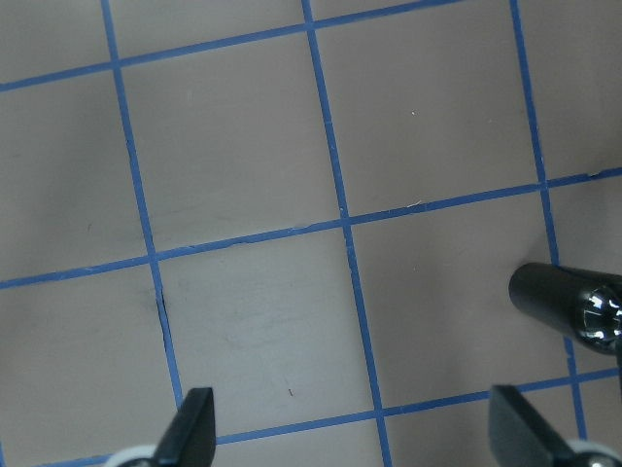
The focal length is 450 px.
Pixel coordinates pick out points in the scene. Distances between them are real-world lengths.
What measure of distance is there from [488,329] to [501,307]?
30 millimetres

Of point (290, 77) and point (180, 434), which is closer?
point (180, 434)

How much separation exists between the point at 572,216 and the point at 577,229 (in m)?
0.016

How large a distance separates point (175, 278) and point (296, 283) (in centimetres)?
14.9

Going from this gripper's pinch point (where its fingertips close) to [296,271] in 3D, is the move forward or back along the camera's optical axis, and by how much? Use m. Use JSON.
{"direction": "forward", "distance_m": 0.386}

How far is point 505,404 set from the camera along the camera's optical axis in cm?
13.2

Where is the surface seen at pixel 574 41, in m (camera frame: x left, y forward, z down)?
(-0.307, 0.529, -0.226)

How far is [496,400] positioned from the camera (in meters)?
0.139

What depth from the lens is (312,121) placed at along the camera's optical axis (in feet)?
1.771

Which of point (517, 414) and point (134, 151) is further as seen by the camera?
point (134, 151)

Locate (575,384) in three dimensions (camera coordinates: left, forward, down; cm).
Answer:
(-31.6, 54.3, 18.4)

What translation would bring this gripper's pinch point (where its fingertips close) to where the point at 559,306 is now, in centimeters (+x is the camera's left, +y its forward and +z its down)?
(-21.7, 26.0, 1.1)

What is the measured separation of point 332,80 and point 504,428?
1.548 feet

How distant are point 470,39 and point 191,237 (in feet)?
1.343

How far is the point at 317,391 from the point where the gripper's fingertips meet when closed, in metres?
0.414

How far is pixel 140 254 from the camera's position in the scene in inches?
21.66

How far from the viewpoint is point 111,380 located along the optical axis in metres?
0.556

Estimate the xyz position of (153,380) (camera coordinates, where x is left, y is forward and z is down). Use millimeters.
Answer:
(200, 555, 183)

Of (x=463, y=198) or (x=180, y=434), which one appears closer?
(x=180, y=434)

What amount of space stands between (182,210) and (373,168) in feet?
0.779

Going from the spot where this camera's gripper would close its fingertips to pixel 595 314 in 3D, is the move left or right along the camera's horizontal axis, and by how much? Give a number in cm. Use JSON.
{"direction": "right", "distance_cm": 22.8}

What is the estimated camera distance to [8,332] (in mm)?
558

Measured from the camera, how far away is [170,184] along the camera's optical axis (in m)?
0.547

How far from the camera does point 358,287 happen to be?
0.546 m

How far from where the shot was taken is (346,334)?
0.548 meters
